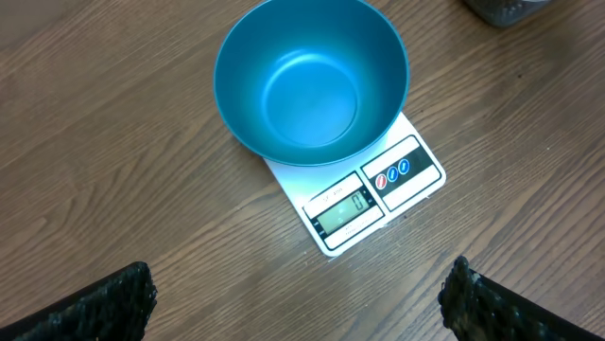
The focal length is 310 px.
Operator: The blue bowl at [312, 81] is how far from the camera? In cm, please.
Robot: I'd say 33.2 cm.
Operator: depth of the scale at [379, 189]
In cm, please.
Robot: Maybe 31.8 cm.
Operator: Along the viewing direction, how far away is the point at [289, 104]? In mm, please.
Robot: That's 329 mm.
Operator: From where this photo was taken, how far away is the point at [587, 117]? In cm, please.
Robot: The depth is 33.6 cm.
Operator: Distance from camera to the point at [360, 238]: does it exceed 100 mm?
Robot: yep
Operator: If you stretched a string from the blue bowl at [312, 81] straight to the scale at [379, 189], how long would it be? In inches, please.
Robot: About 5.4 in, straight-line.
